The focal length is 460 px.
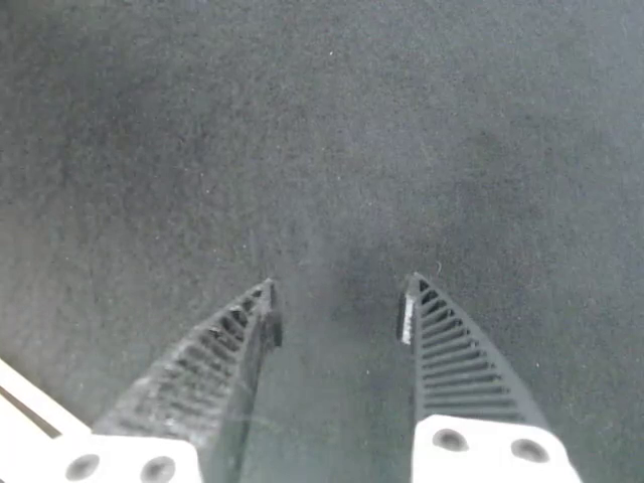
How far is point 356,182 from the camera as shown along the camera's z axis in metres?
0.195

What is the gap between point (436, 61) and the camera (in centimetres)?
21.2

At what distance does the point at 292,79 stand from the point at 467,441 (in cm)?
16.6

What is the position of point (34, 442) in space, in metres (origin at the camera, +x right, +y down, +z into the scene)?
(-0.097, 0.072, 0.157)

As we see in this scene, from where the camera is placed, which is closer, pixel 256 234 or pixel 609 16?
pixel 256 234

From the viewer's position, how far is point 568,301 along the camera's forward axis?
195mm

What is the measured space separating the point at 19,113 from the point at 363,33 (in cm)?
15.0

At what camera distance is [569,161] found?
20.9 cm

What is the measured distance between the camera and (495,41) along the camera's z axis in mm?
218

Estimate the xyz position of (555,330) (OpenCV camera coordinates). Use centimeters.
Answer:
(10.0, 4.0, 19.1)

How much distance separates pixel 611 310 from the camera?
0.642 ft

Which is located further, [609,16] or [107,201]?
[609,16]

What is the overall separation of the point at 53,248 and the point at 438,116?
169 mm

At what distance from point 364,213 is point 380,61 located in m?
0.073

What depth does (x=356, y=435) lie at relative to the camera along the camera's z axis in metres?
0.175

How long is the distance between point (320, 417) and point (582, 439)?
0.347ft

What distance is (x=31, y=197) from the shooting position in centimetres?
17.8

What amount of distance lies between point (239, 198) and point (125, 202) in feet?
0.147

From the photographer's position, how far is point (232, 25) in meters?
0.204

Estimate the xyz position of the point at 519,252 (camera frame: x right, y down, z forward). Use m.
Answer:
(0.088, 0.008, 0.197)
